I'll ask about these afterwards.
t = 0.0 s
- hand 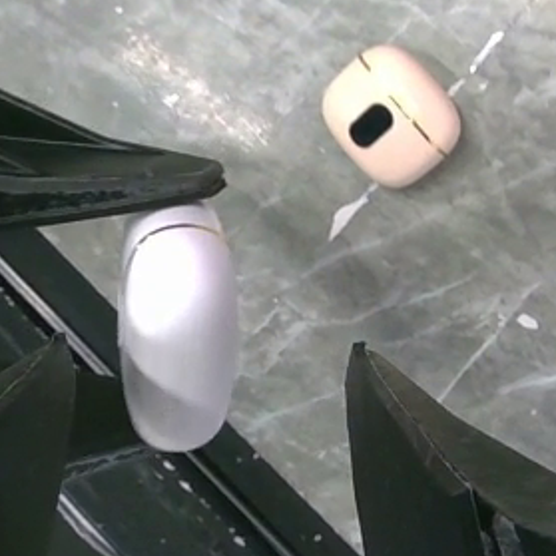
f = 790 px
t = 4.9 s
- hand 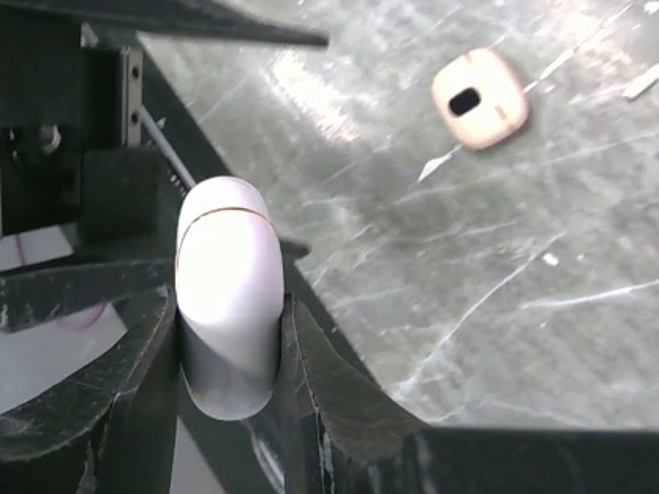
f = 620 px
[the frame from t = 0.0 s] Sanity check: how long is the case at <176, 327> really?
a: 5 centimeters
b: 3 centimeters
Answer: a
